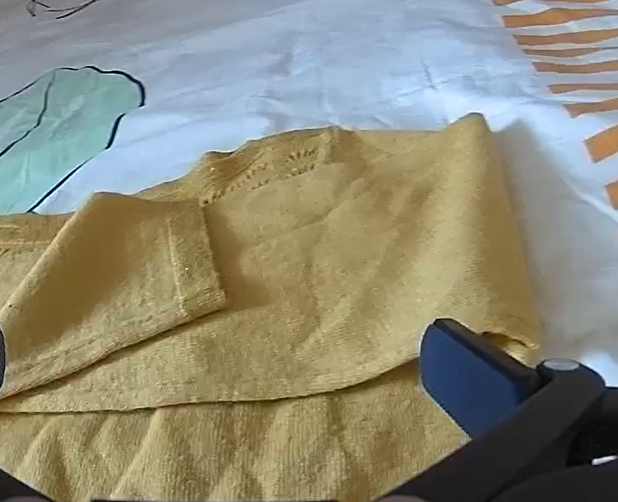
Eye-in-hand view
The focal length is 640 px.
Operator: What distance separates the point at (562, 167) from the camera? Use a full sentence.
Robot: The image puts the point at (562, 167) at a depth of 279 mm.
Operator: Estimate how far from the lens the point at (453, 234) is. Use a full sentence.
Robot: Along the camera's viewing axis, the point at (453, 234) is 250 mm out.
Operator: At what distance from the camera does the point at (425, 124) appear? Use a full sentence.
Robot: The distance from the camera to the point at (425, 124) is 341 mm.
Operator: Does the camera see the point at (408, 35) from a shorter distance than the point at (41, 328)? (yes/no)
Robot: no
Operator: Which is farther out, the point at (210, 54) or the point at (390, 339)? Use a full sentence.
Robot: Of the point at (210, 54) and the point at (390, 339), the camera is farther from the point at (210, 54).
Operator: How far from the point at (562, 167) is the point at (408, 35)? Use a full sentence.
Robot: The estimated distance from the point at (562, 167) to the point at (408, 35) is 189 mm.
